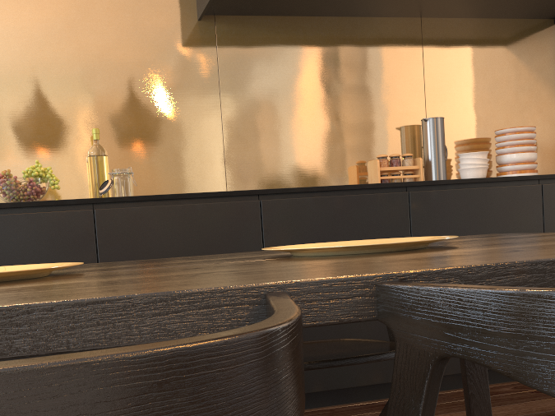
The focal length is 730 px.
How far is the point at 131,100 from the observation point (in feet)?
11.2

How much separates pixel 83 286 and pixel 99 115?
2657mm

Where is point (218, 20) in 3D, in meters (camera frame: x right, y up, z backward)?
(-0.28, 0.88, -3.53)

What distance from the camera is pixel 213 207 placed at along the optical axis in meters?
2.77

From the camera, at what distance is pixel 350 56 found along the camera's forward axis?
371 centimetres

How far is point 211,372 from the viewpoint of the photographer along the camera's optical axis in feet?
1.31

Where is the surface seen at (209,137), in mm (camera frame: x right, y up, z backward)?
(-324, 331, -3494)

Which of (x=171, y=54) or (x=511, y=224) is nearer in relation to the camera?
(x=511, y=224)

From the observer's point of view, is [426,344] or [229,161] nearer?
[426,344]

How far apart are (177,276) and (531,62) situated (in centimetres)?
354

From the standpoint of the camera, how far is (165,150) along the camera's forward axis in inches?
135

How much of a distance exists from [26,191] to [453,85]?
224 cm

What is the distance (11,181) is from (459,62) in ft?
7.71

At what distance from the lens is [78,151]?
333 cm

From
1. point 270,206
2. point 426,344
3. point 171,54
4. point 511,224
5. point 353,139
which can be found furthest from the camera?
point 353,139

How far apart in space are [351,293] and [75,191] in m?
2.79

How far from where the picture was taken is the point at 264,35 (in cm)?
359

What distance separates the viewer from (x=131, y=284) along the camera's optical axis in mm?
805

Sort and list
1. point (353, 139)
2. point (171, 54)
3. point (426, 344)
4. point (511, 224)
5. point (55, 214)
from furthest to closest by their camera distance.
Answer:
point (353, 139) → point (171, 54) → point (511, 224) → point (55, 214) → point (426, 344)

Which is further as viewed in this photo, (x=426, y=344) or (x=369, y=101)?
(x=369, y=101)

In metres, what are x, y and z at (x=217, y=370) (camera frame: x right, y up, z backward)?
(-0.03, -0.09, -0.40)

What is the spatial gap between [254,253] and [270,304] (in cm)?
105

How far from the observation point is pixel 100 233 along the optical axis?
2650 mm
